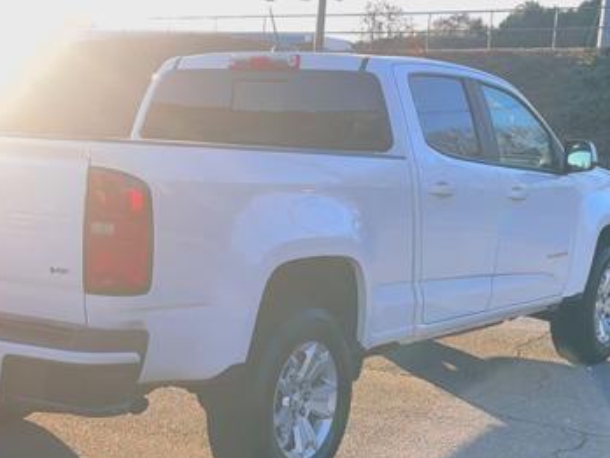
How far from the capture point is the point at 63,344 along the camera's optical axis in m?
4.18

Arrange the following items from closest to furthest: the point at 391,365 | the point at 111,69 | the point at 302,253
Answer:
the point at 302,253 → the point at 391,365 → the point at 111,69

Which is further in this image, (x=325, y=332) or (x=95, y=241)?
(x=325, y=332)

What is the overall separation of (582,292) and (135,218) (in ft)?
14.4

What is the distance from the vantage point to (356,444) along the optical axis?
577 centimetres

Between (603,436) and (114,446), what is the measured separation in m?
2.57

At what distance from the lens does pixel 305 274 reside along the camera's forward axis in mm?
5213

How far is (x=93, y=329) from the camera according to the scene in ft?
13.9

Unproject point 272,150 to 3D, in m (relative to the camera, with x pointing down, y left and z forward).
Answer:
(-0.35, 0.14, 5.06)

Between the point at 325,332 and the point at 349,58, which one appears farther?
the point at 349,58

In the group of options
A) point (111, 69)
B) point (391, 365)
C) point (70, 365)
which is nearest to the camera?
point (70, 365)

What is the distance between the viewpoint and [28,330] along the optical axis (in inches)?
169

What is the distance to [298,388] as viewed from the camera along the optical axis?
5141 millimetres

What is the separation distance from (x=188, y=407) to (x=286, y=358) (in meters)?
1.53

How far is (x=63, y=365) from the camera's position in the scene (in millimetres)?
4117

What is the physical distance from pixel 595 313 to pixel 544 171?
3.93ft

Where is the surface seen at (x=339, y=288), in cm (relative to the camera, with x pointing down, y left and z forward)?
(29, -16, 546)

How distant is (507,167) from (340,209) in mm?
1937

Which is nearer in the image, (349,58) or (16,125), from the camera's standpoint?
(349,58)

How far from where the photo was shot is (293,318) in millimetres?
5018

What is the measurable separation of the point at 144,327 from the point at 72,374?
340mm

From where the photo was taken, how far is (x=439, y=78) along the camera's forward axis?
21.5 ft

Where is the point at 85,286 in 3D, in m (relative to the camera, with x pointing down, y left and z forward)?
(0.22, 0.83, 4.22)
